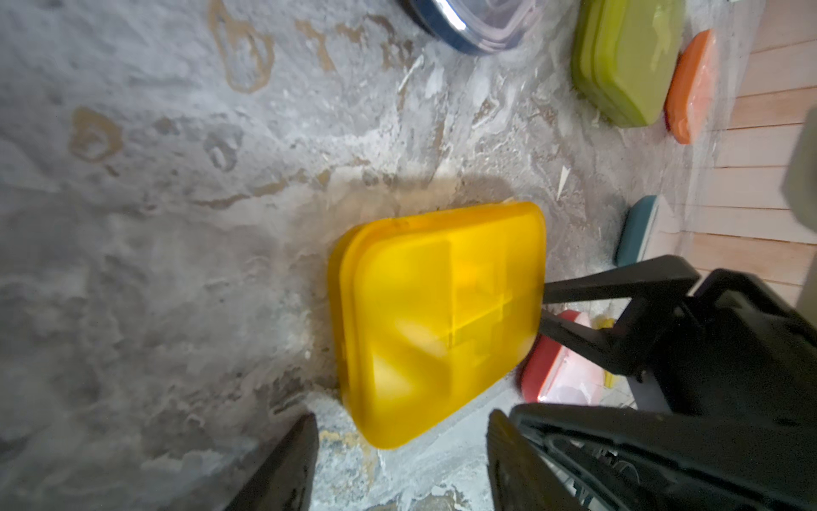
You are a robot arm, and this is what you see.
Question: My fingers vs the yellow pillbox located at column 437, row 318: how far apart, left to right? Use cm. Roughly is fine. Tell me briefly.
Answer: 1 cm to the right.

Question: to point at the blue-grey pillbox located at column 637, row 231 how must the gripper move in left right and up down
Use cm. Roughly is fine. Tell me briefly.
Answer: Approximately 20 cm to the right and 0 cm up.

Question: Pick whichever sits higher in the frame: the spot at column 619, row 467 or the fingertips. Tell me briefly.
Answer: The fingertips are higher in the frame.

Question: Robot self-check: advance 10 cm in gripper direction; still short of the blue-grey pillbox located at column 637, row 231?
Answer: yes

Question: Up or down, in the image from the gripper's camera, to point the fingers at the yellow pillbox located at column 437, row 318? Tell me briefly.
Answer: Up.

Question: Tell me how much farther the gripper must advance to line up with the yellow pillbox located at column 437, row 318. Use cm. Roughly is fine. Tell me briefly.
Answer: 1 cm or so.

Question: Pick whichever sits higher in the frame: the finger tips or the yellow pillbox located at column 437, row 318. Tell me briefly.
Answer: In the frame, the yellow pillbox located at column 437, row 318 appears higher than the finger tips.

